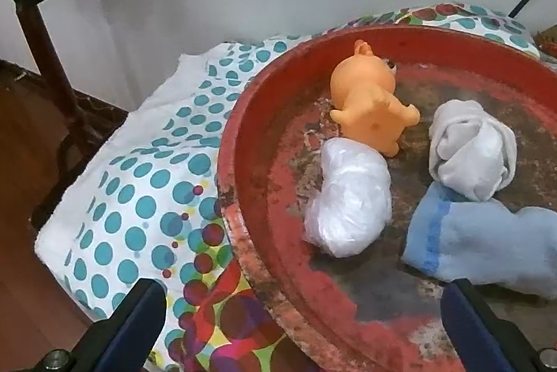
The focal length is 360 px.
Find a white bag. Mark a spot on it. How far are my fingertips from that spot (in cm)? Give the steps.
Where the fingertips would meet: at (302, 276), depth ≈ 13.1 cm
White bag: at (349, 213), depth ≈ 17.3 cm
Forward = object depth - fingertip depth = 17.3 - 13.1 = 4.2 cm
Right of the fingertips ≈ 2.2 cm
Down from the fingertips ≈ -1.9 cm
Total distance = √(forward² + right² + down²) = √(4.2² + 2.2² + (-1.9)²) = 5.1 cm
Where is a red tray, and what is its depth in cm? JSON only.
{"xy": [365, 315], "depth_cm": 17.4}
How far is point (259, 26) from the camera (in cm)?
61.2
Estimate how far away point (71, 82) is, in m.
1.197
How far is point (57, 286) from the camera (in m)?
0.790
